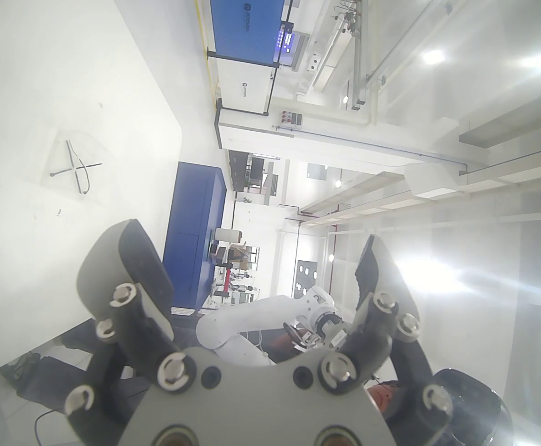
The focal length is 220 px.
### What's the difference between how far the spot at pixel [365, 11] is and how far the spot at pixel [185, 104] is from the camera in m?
Roughly 1.66 m

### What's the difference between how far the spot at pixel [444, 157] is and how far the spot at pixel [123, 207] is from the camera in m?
Roughly 4.12 m

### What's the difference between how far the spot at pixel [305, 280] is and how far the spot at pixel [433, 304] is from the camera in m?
Roughly 3.08 m

